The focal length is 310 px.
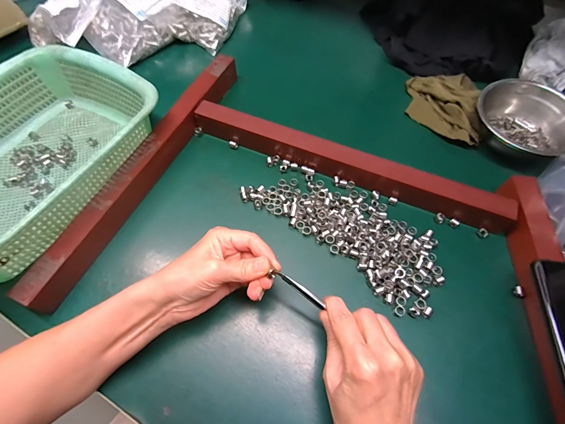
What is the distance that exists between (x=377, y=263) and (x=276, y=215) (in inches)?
5.02

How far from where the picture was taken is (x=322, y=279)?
351 millimetres

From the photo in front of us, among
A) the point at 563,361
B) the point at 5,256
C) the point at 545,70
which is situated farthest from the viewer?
the point at 545,70

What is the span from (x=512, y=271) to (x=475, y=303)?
5.9 centimetres

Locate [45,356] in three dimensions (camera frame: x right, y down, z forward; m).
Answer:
(-0.195, 0.119, 0.254)

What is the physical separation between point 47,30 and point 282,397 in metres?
0.642

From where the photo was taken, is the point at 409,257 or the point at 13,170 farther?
the point at 13,170

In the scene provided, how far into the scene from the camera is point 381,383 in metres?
0.209

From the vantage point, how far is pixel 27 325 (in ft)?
1.036

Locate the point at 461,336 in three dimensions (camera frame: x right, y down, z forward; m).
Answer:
(0.177, 0.123, 0.305)

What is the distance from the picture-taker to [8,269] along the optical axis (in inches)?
11.94

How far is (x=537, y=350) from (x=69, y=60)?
62.9 centimetres

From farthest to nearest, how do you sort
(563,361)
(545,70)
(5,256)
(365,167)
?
(545,70)
(365,167)
(5,256)
(563,361)

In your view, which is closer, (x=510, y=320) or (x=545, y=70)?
(x=510, y=320)

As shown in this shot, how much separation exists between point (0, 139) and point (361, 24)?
0.597 metres

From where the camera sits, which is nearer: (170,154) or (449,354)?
(449,354)

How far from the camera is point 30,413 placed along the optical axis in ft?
0.816

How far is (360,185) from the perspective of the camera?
38.7 centimetres

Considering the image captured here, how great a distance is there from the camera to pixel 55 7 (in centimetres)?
51.6

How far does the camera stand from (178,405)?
0.913 ft

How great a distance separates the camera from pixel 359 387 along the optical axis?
0.683ft

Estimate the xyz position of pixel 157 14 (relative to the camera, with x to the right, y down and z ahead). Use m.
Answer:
(-0.204, -0.323, 0.505)

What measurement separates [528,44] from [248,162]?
0.476 m
